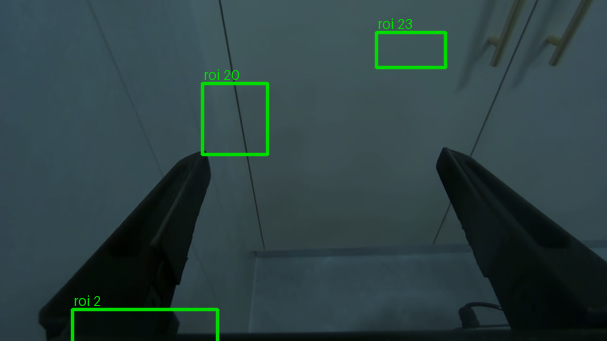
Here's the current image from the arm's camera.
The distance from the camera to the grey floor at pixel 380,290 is 75.8 cm.
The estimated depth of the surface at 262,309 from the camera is 71.7 cm.
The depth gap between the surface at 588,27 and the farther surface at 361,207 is 23.3 cm.
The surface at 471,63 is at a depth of 42.6 cm.
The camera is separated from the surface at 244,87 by 44.0 cm.
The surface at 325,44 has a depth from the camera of 40.2 cm.
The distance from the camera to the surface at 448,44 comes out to 40.7 cm.
